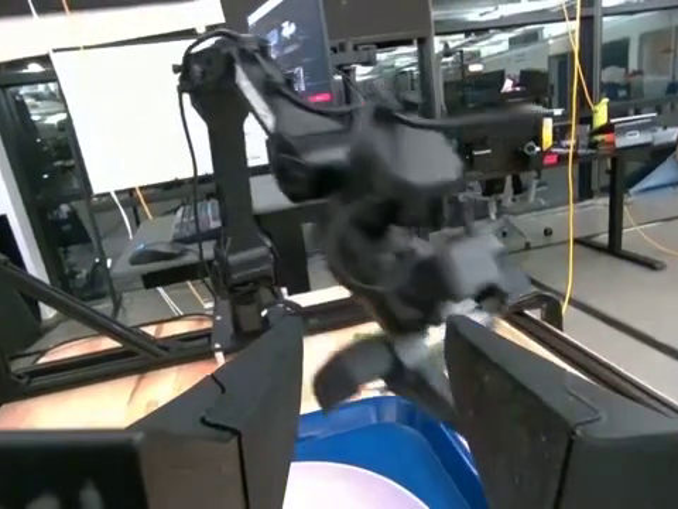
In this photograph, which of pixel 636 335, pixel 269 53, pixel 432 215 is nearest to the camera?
pixel 432 215

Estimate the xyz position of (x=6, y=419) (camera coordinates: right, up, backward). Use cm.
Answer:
(-43.0, -21.3, -58.7)

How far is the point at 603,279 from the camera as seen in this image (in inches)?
102.02

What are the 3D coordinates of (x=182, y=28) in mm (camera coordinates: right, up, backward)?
(-946, 1363, -2755)

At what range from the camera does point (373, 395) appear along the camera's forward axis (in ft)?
1.72

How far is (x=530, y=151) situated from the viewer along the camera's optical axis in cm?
220.8

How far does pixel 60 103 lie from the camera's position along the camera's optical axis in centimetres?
292.5

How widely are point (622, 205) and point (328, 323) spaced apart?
2837 millimetres

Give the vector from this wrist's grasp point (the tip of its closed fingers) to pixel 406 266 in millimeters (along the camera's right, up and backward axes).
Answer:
(41, 9, -240)

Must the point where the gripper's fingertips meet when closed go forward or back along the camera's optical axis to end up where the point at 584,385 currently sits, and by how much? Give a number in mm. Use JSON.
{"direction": "back", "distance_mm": 38}

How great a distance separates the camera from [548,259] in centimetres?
297.0

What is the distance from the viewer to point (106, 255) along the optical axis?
3151mm

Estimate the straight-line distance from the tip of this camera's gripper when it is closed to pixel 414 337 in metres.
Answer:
0.22

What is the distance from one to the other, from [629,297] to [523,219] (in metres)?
1.27

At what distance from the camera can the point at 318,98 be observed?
3.555 ft

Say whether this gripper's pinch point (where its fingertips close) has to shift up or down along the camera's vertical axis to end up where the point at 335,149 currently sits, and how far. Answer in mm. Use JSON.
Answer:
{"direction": "up", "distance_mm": 108}

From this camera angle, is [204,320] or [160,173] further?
[160,173]

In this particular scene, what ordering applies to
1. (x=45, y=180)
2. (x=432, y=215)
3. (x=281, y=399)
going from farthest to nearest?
(x=45, y=180) > (x=432, y=215) > (x=281, y=399)

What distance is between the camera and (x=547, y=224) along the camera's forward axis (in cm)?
347.5

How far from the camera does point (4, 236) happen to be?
291.4cm

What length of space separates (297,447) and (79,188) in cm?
315.8

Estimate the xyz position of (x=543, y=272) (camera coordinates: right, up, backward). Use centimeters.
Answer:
(124.4, -10.8, -280.9)

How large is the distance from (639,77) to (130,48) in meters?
4.13

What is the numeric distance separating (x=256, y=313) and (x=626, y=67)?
456.8 centimetres

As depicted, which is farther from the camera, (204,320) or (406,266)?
(204,320)

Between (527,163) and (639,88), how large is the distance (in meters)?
2.76

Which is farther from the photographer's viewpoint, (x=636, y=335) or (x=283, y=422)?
(x=636, y=335)
